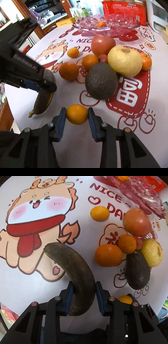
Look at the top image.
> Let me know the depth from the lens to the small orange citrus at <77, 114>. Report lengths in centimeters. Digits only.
10.5
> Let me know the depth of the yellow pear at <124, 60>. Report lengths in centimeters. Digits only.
11.5
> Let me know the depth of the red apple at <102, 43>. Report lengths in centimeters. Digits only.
16.6
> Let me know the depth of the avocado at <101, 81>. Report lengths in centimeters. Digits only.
10.9
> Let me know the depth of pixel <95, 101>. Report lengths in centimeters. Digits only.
15.0
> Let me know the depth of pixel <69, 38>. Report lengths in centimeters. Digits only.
33.8
